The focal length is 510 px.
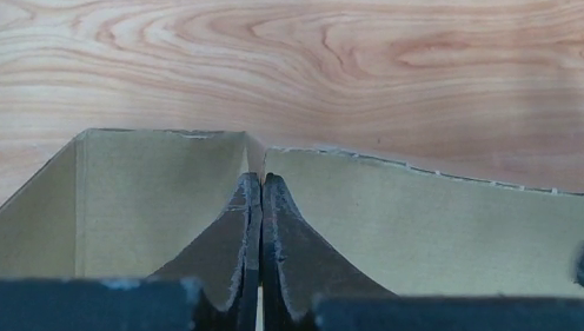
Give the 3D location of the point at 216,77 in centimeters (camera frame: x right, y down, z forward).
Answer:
(-3.9, -4.5, 25.3)

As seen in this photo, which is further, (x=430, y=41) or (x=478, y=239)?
(x=430, y=41)

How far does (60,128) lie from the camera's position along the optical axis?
23.0 cm

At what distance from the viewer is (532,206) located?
0.857ft

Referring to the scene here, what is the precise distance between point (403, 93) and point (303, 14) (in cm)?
7.0

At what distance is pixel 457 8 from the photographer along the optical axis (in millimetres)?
299

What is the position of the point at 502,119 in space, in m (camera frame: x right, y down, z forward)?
(0.120, -0.027, 0.295)

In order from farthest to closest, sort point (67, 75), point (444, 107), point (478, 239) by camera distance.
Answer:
point (444, 107) > point (478, 239) > point (67, 75)

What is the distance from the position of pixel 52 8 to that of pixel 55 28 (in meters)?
0.011

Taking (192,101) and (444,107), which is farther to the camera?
(444,107)

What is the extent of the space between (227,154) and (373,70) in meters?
0.095

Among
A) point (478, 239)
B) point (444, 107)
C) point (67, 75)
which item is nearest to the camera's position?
point (67, 75)

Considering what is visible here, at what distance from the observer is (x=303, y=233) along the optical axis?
0.101m

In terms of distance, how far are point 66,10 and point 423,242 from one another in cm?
20.9

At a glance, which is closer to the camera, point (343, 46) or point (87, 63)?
point (87, 63)

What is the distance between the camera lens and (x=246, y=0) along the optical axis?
0.264 m

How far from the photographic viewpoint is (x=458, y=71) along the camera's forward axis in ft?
0.959

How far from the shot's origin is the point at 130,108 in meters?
0.240

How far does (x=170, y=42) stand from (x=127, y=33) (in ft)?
0.069

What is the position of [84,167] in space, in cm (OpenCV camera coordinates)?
(-9.5, 0.1, 22.9)

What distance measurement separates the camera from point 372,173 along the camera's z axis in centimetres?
24.9

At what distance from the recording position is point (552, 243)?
10.49 inches

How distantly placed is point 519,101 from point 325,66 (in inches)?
4.71
